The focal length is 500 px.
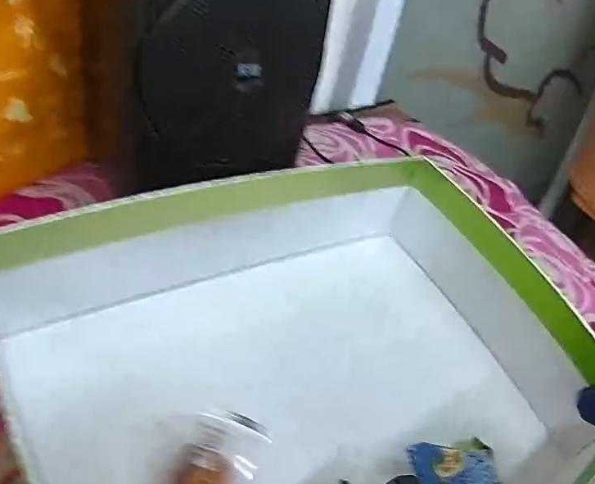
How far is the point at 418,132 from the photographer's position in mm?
550

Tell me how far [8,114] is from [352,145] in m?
0.301

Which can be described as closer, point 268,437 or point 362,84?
point 268,437

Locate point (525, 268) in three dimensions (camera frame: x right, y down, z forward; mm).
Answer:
(137, 10, 281)

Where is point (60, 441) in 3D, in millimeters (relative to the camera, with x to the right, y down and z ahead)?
(-100, 84, 187)

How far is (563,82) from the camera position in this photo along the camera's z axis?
2.933 ft

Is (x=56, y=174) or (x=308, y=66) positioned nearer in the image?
(x=308, y=66)

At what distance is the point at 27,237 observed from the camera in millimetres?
188

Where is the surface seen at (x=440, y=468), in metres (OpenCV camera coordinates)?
(0.069, 0.098, 0.207)

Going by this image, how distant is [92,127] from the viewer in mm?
318

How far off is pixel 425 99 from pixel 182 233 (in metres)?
0.485

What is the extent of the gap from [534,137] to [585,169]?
0.125 m

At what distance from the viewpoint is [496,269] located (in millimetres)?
298

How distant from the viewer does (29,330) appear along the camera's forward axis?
0.222 m

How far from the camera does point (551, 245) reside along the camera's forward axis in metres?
0.450

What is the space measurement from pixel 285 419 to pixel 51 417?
110mm

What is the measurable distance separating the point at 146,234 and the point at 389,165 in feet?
0.523

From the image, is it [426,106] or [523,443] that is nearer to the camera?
[523,443]

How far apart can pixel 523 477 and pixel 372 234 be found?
18.9cm

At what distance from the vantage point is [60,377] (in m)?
0.210

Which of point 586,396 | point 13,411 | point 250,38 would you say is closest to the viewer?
point 13,411

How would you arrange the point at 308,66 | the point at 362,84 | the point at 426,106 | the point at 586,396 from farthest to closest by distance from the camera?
the point at 426,106 → the point at 362,84 → the point at 308,66 → the point at 586,396

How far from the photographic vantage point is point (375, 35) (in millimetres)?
479
